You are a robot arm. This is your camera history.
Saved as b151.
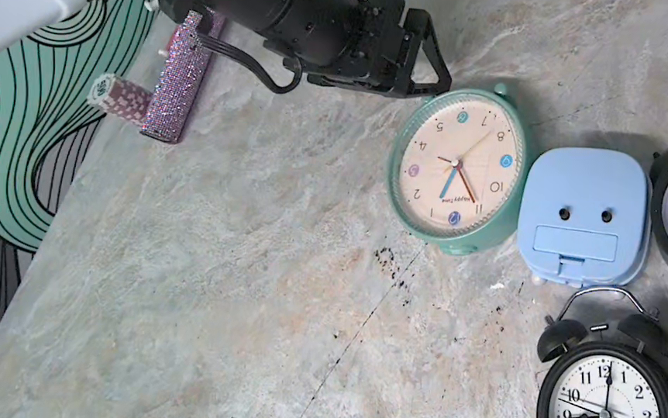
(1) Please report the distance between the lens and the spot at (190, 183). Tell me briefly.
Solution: The depth is 62.7 centimeters.
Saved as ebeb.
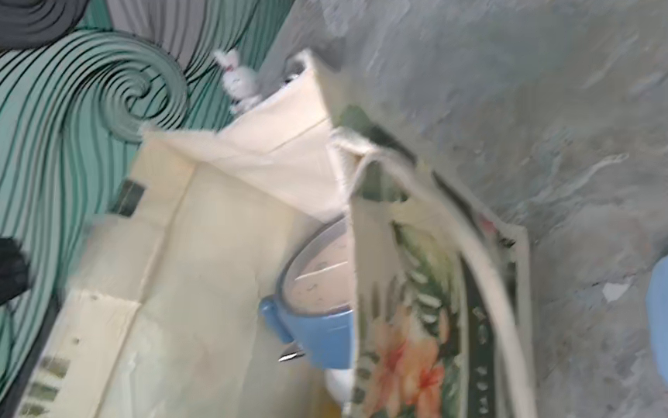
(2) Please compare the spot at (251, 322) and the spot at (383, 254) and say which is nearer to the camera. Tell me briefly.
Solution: That's the spot at (383, 254).
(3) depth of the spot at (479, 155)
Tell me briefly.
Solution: Roughly 49.3 centimeters.
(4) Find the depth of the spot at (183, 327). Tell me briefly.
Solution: Close to 35.5 centimeters.
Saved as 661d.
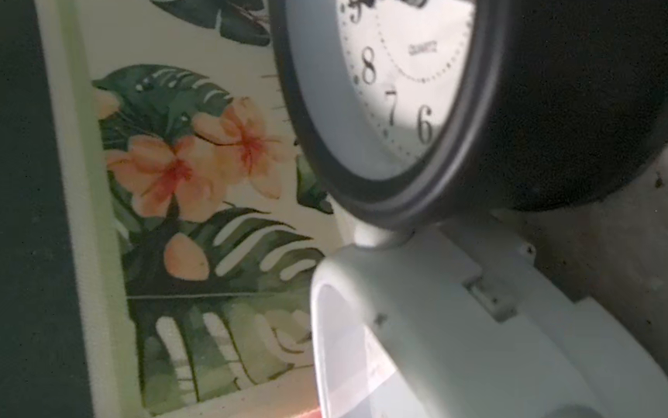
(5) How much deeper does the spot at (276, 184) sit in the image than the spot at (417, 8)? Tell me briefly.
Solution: Looks like 11.0 centimeters.
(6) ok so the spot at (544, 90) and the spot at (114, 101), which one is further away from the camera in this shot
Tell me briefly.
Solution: The spot at (114, 101).
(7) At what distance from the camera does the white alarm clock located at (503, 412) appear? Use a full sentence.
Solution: The camera is 8.0 centimeters from the white alarm clock located at (503, 412).
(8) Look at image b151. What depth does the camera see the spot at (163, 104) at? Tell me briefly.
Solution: About 65.0 centimeters.
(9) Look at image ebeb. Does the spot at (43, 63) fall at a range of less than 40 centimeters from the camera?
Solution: No.
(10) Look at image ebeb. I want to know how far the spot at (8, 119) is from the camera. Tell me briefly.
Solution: It's 67.6 centimeters away.
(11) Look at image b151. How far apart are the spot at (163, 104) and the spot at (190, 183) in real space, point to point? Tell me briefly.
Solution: 9.1 centimeters
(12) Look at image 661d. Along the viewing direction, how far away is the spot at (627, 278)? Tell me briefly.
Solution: 9.9 centimeters from the camera.
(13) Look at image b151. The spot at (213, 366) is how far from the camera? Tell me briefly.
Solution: About 52.6 centimeters.
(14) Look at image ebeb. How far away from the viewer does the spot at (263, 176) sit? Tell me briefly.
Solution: It's 34.9 centimeters away.
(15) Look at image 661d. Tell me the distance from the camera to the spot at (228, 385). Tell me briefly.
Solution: Somewhere near 17.7 centimeters.
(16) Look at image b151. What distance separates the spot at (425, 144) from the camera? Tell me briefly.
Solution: The camera is 43.1 centimeters from the spot at (425, 144).
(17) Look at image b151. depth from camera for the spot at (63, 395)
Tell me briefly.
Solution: I'd estimate 62.7 centimeters.
